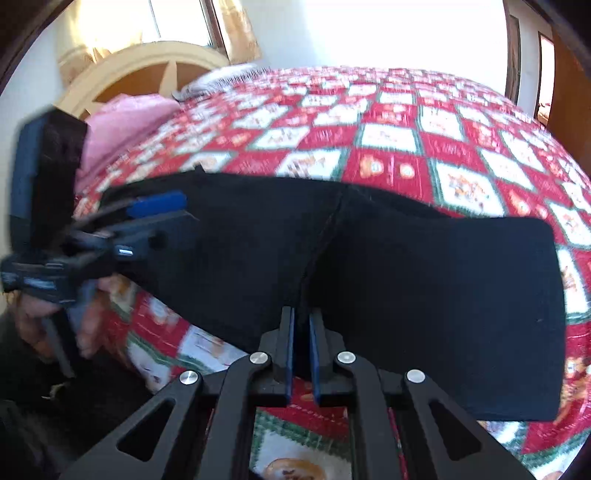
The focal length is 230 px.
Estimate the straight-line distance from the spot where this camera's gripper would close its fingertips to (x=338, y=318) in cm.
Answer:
2.3

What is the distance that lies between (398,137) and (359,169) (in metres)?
0.117

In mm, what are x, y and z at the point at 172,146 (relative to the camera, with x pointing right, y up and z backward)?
(-295, 255, -430)

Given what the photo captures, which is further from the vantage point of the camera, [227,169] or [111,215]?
[227,169]

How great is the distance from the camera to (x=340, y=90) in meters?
0.505

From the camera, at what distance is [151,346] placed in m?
0.168

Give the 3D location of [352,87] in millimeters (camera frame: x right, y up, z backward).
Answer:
(156, 477, -508)

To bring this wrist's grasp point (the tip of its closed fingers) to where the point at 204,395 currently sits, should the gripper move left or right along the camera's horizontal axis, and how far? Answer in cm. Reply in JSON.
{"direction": "left", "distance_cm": 3.1}

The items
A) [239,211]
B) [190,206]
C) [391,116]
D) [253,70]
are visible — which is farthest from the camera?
[253,70]

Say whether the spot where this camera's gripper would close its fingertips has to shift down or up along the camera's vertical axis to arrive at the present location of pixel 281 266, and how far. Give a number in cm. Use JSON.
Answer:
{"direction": "up", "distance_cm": 2.8}

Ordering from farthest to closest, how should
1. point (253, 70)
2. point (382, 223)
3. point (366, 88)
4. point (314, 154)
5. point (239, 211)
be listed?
point (253, 70) → point (366, 88) → point (314, 154) → point (239, 211) → point (382, 223)

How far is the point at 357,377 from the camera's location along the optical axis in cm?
6.5

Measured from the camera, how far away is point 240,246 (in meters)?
0.177

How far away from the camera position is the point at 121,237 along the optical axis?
0.079 m

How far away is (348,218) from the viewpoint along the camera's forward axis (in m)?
0.162

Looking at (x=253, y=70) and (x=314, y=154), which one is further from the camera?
(x=253, y=70)

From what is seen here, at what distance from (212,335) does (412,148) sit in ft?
1.002

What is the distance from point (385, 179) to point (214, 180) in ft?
0.607

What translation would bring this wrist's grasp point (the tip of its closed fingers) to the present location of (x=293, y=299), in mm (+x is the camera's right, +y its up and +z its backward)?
(-4, 8, -14)

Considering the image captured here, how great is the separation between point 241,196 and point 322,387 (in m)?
0.184

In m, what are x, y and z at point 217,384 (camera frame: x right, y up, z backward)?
(-0.027, -0.044, -0.064)

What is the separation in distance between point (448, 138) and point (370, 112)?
160 millimetres

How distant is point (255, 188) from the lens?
209 millimetres

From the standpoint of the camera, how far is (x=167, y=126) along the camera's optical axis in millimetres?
620

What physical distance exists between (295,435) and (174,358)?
116 millimetres

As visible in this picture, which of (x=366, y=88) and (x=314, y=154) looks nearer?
(x=314, y=154)

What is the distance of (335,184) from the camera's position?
0.617ft
